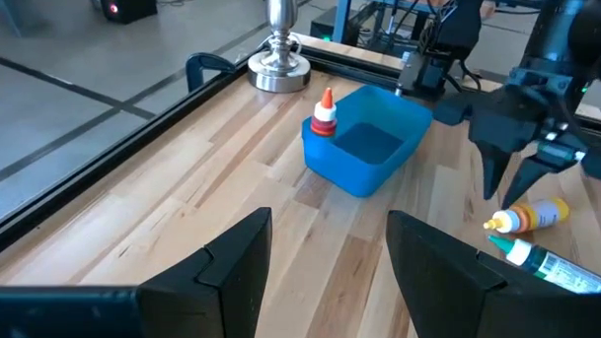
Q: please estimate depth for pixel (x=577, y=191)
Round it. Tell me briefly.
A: In this image, the depth of pixel (x=577, y=191) is roughly 48 centimetres.
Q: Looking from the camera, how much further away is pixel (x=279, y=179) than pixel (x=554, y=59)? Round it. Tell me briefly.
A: Seen from the camera, pixel (x=279, y=179) lies further off than pixel (x=554, y=59) by about 19 centimetres.
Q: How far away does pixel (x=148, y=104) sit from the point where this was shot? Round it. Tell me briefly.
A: Pixel (x=148, y=104) has a depth from the camera of 211 centimetres.
